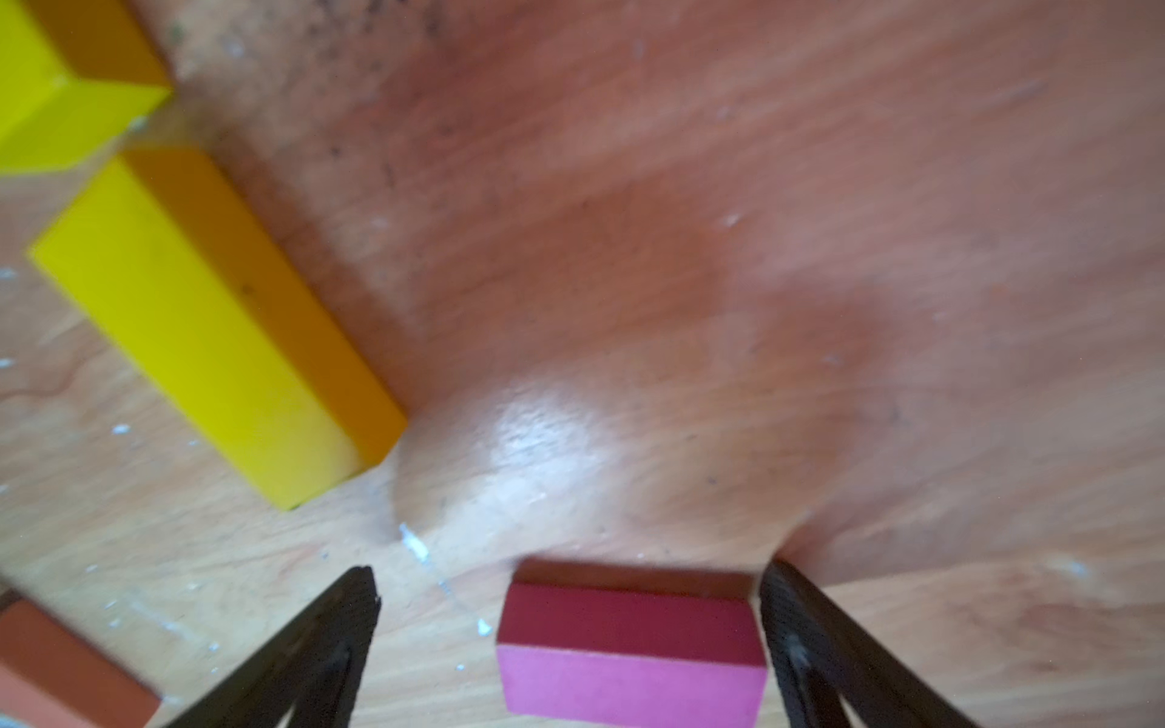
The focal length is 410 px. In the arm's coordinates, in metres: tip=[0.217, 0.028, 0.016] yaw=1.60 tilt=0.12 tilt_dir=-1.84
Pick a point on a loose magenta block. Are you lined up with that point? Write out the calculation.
Loose magenta block: at (630, 656)
Going straight down, the gripper lands at: (576, 561)
Gap right in the picture ≈ 0.014 m
Gap up in the picture ≈ -0.010 m
Picture right, in the arm's axes = (cos(yaw), sin(yaw)) = (cos(1.60), sin(1.60)) = (-0.029, 1.000)
Picture up, in the arm's axes = (-sin(yaw), cos(yaw)) = (-1.000, -0.029)
Move = gap right · picture right + gap up · picture up = 0.014 · (-0.029, 1.000) + (-0.010) · (-1.000, -0.029) = (0.010, 0.014) m
New position = tip + move = (0.217, 0.028) + (0.010, 0.014) = (0.227, 0.042) m
Length of the move = √(0.010² + 0.014²) = 0.017 m
Lined up (within 0.02 m)? 0.017 < 0.02, so yes
